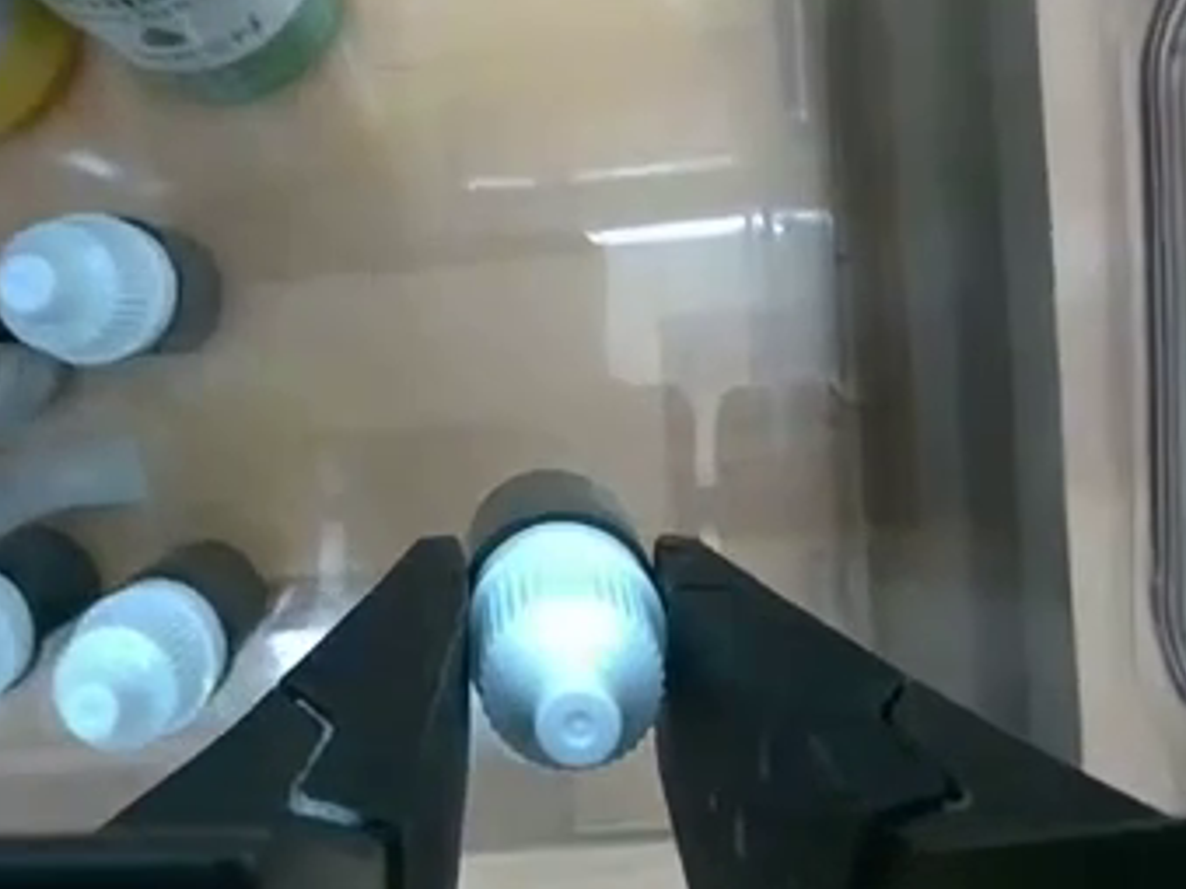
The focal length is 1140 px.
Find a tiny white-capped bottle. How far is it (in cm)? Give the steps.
Position in the image: (152, 642)
Edge pixels: (108, 596), (209, 698)
Apparent span = sqrt((209 - 108)^2 + (698 - 596)^2) = 144 px
Actual span ≈ 1.7 cm
Depth = focal length * actual span / apparent span = 1140 * 1.7 / 144 = 13.5 cm
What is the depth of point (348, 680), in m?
0.075
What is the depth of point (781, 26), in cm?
16.7
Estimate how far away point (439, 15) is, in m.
0.167
